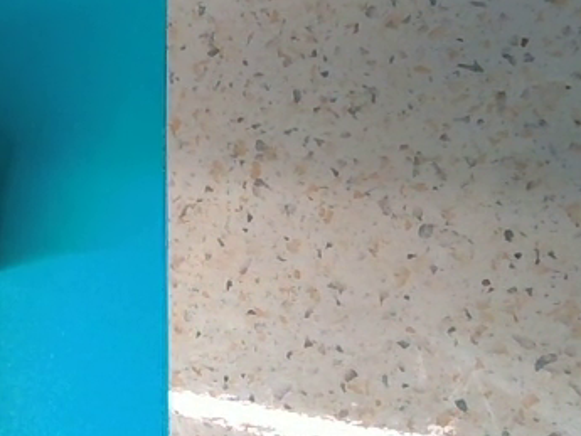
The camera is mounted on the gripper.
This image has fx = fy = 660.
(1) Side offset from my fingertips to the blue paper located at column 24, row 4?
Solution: Taken left-right from the claw, the blue paper is located 76mm to the left.
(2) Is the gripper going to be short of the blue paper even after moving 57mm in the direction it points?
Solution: Yes
